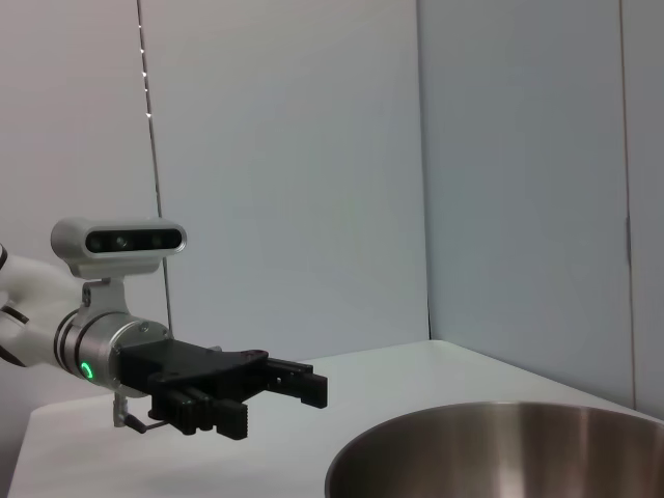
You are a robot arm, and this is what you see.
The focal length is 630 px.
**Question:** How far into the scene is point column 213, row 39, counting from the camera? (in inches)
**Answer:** Around 34.3in.

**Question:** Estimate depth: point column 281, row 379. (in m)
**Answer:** Around 0.472m.

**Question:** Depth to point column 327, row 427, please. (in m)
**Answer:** Around 0.675m.

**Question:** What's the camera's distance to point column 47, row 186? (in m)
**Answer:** Around 0.813m.

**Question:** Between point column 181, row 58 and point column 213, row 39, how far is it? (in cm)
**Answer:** Around 5.2cm.

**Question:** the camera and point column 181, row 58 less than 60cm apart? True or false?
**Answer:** False.

